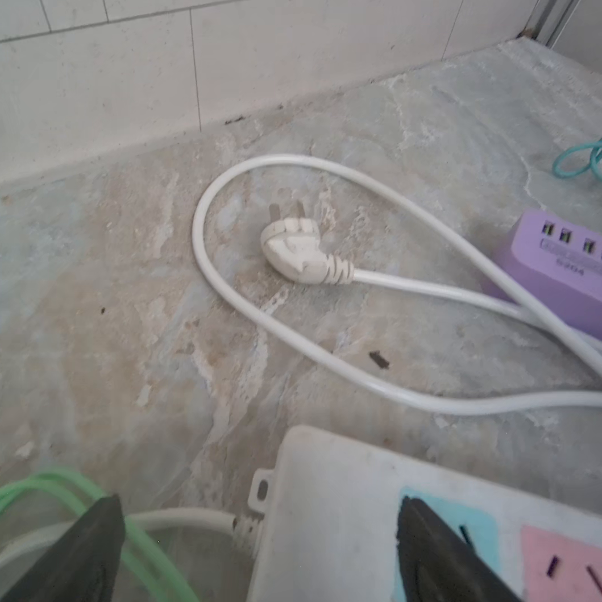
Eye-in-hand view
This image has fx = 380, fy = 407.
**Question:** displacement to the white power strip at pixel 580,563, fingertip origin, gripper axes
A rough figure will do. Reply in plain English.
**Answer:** Should be 11 centimeters to the right, 4 centimeters down and 1 centimeter forward.

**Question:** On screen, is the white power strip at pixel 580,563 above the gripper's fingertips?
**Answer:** No.

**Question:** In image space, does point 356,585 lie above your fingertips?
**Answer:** No.

